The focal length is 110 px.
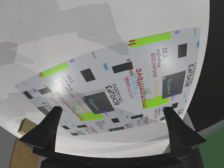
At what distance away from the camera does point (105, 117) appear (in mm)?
219

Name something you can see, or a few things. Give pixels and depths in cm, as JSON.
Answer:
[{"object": "cube", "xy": [26, 126], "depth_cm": 21.9}]

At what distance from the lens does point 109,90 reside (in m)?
0.17

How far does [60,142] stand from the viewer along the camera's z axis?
1.157 ft

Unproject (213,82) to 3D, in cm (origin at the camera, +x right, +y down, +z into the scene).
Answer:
(180.5, -3.4, 147.7)

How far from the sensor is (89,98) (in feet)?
0.58

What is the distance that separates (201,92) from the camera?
1.66 meters

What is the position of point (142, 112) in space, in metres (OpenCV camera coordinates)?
(0.060, 0.055, 0.213)

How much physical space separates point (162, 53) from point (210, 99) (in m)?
2.76

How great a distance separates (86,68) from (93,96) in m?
0.05

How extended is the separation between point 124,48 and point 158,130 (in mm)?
267

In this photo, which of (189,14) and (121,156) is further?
(121,156)

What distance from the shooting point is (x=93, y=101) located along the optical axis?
0.597ft

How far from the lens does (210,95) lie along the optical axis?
68.87 inches

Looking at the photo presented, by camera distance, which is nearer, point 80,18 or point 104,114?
point 80,18

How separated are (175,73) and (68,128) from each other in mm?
260

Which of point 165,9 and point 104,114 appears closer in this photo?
point 165,9

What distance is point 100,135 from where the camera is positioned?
0.29 m
